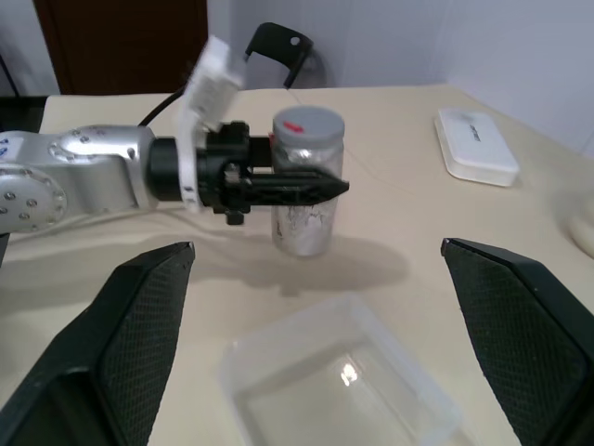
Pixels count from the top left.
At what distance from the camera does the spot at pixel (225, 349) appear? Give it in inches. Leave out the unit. 10.5
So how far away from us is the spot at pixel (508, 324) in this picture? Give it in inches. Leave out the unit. 2.9
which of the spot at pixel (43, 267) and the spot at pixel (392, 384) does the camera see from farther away spot at pixel (43, 267)
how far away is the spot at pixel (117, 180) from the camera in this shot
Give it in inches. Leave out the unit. 9.5
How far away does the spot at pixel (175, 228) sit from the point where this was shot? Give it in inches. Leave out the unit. 14.2
